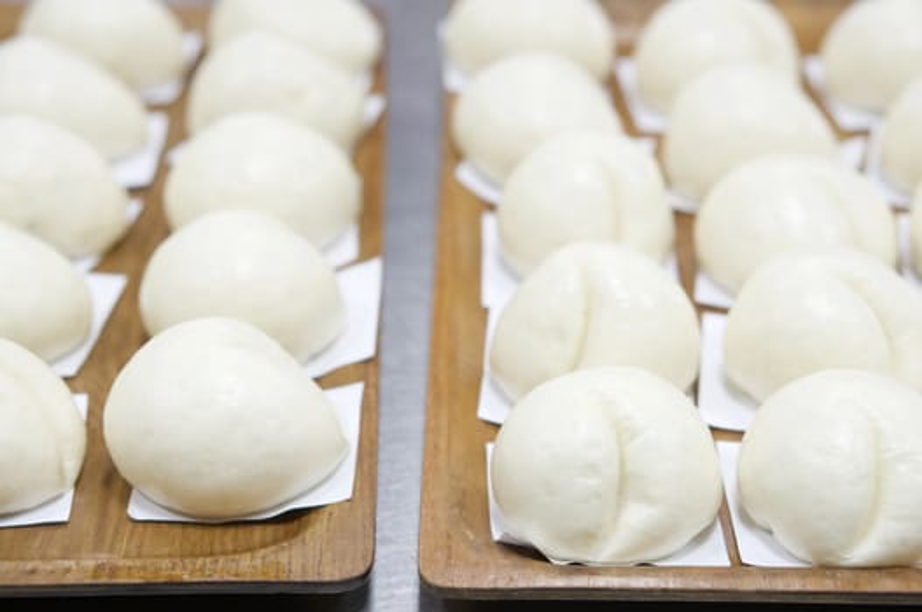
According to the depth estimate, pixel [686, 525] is 57.9 cm from the camera.
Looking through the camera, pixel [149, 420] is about 59.3 cm away.
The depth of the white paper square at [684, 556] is 58.7 cm.
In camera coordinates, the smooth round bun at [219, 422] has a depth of 59.0 cm.
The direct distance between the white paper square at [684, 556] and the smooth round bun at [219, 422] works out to 16.3 cm.
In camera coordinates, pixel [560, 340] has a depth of 64.0 cm.
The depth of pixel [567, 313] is 64.0 cm.
